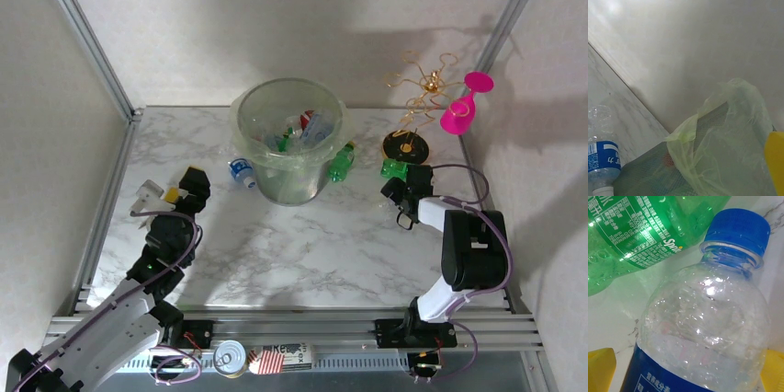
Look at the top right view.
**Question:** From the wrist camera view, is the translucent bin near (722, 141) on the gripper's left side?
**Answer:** Nope.

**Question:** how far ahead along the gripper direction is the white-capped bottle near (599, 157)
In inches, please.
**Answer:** About 6.0 in.

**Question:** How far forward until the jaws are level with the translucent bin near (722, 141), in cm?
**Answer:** About 9.9 cm.

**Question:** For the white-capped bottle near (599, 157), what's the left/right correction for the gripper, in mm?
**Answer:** Left 92 mm.

